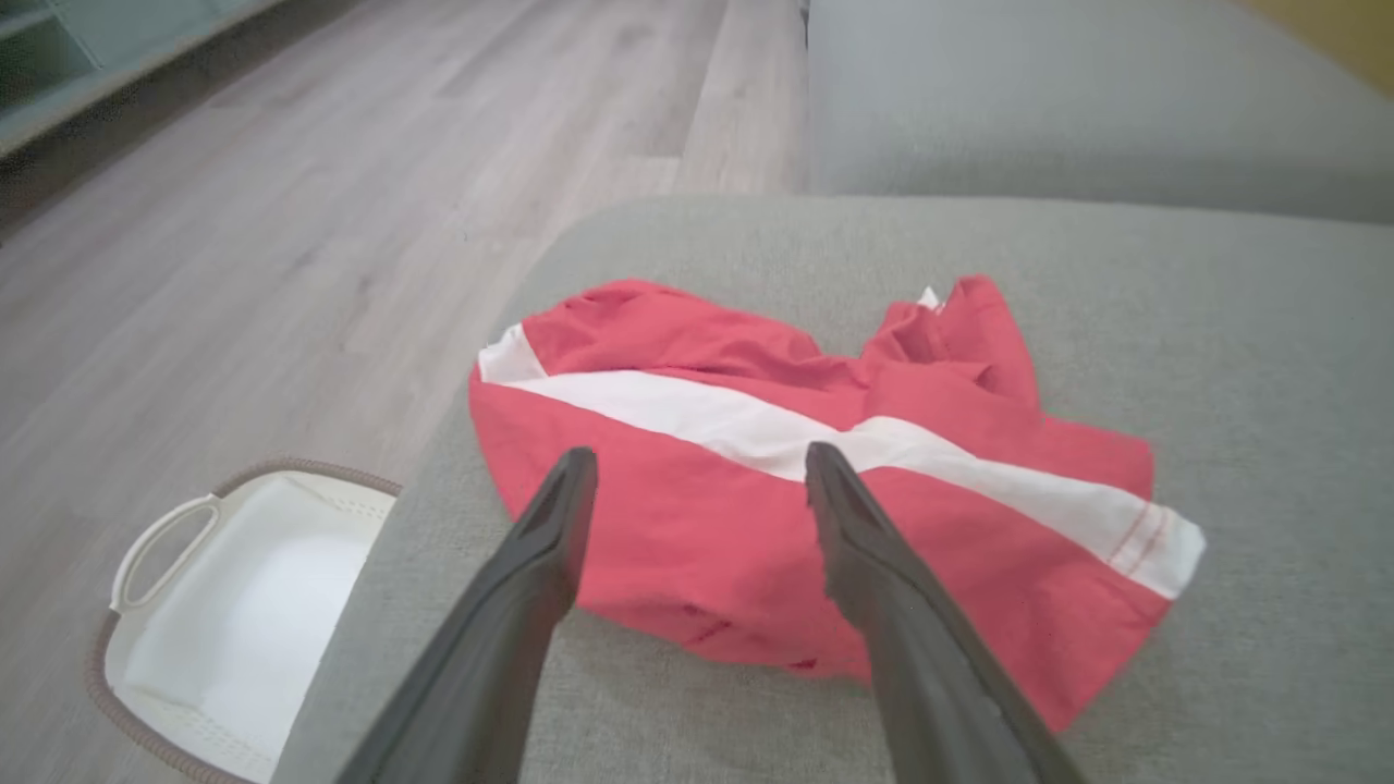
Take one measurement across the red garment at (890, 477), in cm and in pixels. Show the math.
Actual size ~ 24.7 cm
Edge pixels: (468, 391), (1204, 541)
Apparent size = sqrt((1204 - 468)**2 + (541 - 391)**2) = 751 px
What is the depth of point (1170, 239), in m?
0.29
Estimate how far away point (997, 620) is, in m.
0.14
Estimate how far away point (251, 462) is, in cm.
71.9
